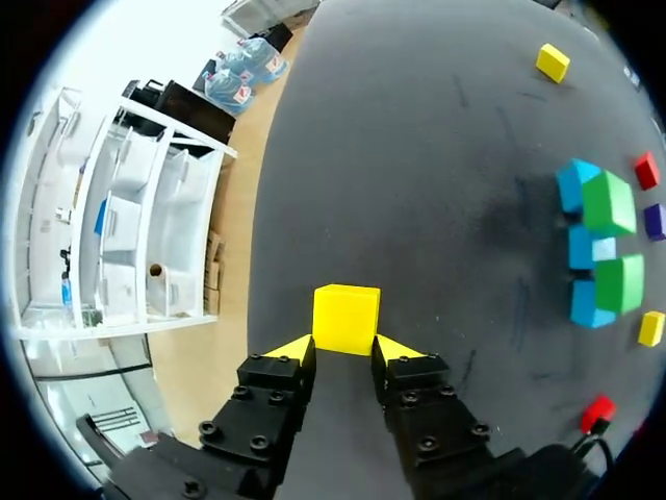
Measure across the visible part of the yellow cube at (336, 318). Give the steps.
Real size ≈ 3.2 cm
Endpoints: (313, 316), (376, 322)
Size in the image = √((376 - 313)² + (322 - 316)²) = 63 px
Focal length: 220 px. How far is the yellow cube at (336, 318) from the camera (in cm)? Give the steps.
Distance from the camera = focal length · real size / size in the image = 220 · 3.2 / 63 = 11.2 cm
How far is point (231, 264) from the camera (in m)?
1.139
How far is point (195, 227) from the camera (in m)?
1.069
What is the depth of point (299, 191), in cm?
17.0
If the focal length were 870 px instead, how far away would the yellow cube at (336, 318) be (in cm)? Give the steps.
Distance from the camera = focal length · real size / size in the image = 870 · 3.2 / 63 = 44.2 cm
